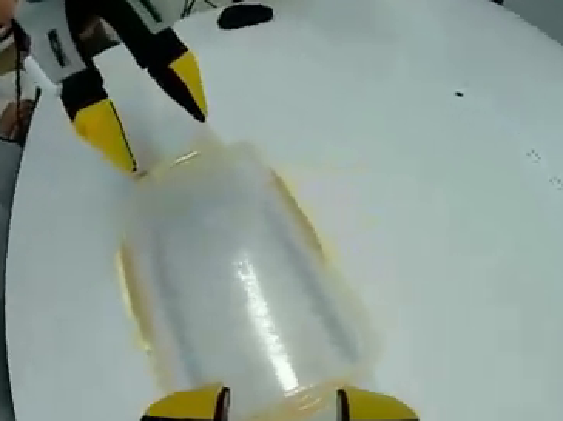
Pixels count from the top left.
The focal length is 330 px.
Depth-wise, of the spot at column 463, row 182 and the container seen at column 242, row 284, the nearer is the container seen at column 242, row 284.
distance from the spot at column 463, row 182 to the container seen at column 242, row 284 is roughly 0.225 meters
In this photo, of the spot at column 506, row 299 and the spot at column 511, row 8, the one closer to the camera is the spot at column 506, row 299.
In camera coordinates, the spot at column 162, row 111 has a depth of 0.380 meters.
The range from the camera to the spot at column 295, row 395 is 0.189 meters.
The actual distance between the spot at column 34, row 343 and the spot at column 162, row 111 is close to 0.304 meters.
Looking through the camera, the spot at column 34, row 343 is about 0.215 meters away.
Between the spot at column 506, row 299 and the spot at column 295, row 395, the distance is 0.182 meters.
